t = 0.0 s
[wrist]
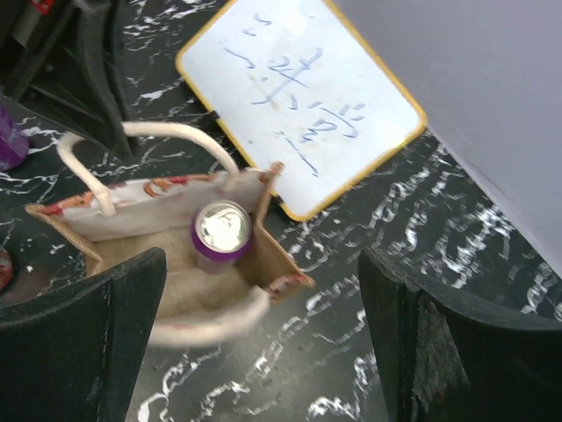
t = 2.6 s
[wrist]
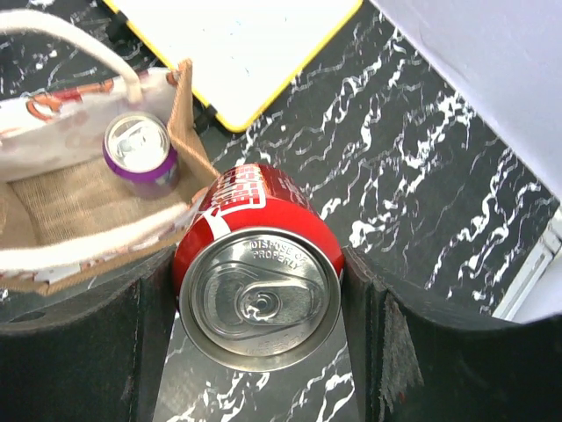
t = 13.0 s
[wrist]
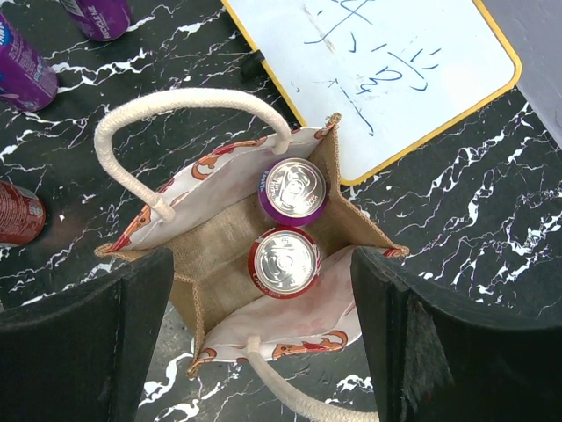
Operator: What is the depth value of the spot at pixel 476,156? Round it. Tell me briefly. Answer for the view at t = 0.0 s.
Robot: Roughly 57 centimeters.
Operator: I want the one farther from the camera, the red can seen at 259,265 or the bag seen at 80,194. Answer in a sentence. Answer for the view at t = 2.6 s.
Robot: That's the bag.
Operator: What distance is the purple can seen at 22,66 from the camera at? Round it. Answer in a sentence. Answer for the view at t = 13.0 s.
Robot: That's 33 centimeters.
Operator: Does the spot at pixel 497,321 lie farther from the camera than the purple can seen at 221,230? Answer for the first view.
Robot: No.
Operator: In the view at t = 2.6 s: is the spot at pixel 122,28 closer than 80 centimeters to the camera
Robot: Yes.
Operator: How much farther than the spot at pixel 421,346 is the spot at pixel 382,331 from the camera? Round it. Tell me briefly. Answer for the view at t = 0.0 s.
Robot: By about 3 centimeters.
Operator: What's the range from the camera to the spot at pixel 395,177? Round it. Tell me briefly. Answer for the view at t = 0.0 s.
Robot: Roughly 55 centimeters from the viewpoint.
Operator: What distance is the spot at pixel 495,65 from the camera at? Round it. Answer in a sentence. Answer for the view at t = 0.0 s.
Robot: The spot at pixel 495,65 sits about 48 centimeters away.
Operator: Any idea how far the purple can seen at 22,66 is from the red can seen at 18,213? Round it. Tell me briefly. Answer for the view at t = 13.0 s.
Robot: Around 14 centimeters.
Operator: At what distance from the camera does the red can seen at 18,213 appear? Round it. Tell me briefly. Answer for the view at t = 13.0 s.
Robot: 32 centimeters.
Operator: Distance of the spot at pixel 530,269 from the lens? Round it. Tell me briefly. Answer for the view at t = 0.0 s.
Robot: 56 centimeters.
